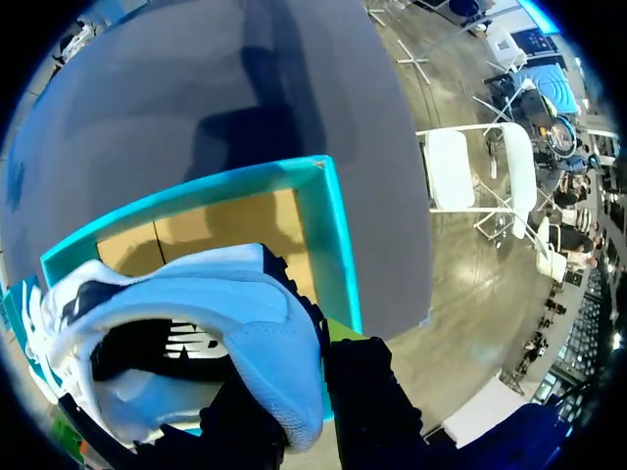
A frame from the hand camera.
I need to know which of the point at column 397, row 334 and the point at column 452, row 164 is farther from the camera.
The point at column 452, row 164 is the farther one.
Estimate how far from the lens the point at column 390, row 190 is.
31.3 cm, roughly.
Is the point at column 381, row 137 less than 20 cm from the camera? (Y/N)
N
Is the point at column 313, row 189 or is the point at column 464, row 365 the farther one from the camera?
The point at column 464, row 365, it's more distant.
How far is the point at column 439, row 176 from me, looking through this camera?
Roughly 75.7 cm.
